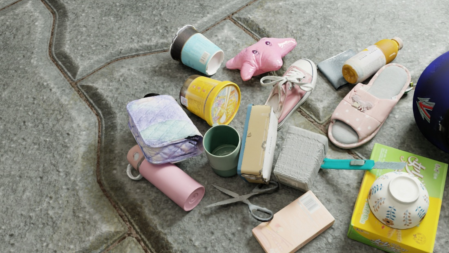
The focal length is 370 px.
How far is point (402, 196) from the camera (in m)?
0.687
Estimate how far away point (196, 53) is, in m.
0.979
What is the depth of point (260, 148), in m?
0.812
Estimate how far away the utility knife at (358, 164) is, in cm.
80.6
